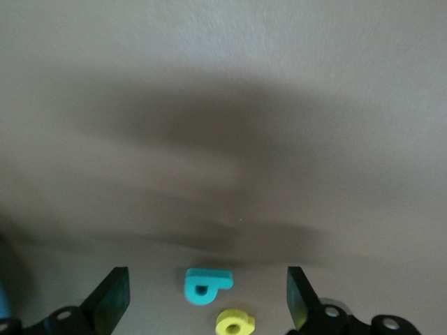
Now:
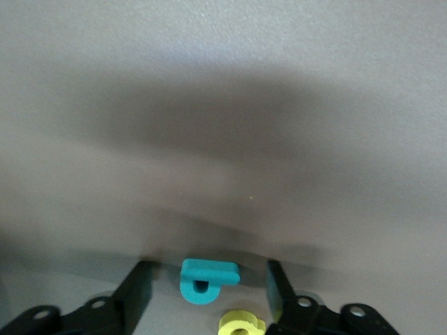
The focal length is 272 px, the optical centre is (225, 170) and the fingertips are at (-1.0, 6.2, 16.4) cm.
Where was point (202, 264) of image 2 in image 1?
[204, 273]
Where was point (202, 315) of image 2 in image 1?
[202, 313]
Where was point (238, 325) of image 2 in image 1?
[232, 321]
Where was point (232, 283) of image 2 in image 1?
[227, 287]
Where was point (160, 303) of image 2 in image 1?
[160, 298]
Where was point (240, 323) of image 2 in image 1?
[234, 319]
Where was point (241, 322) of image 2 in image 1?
[234, 318]
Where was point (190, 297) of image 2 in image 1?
[192, 299]
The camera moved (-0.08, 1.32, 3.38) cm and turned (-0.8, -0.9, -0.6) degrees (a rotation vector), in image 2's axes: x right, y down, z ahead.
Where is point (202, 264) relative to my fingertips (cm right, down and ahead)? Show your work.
Same point in image 1: (204, 273)
Lens distortion: small
Without the rotation = (204, 273) rotated by (0.8, 0.9, 0.6) degrees = (207, 268)
Shift in x = 207 - 202 = 5 px, too small to triangulate
Depth by eye ≈ 14.5 cm
Right of the camera = (x - centre x) · depth / focal length = (202 - 225) · 14.5 / 272 = -1.2 cm
Down from the camera = (y - centre y) · depth / focal length = (264 - 170) · 14.5 / 272 = 5.0 cm
Offset = (right, down, depth) - fingertips = (-1.2, 5.0, 14.5) - (-1.0, 6.2, 16.4) = (-0.2, -1.2, -1.9) cm
Would closing now pinch that exact spot? maybe
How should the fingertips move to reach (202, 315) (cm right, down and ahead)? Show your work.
Same point in image 1: (202, 313)
Lens distortion: small
Without the rotation = (202, 313) rotated by (0.8, 0.9, 0.6) degrees = (205, 308)
Shift in y = 308 - 315 = -7 px, too small to triangulate
Depth by eye ≈ 16.3 cm
Right of the camera = (x - centre x) · depth / focal length = (202 - 225) · 16.3 / 272 = -1.4 cm
Down from the camera = (y - centre y) · depth / focal length = (315 - 170) · 16.3 / 272 = 8.7 cm
Offset = (right, down, depth) - fingertips = (-1.4, 8.7, 16.3) - (-1.0, 6.2, 16.4) = (-0.4, 2.5, -0.1) cm
Would closing now pinch that exact spot? no
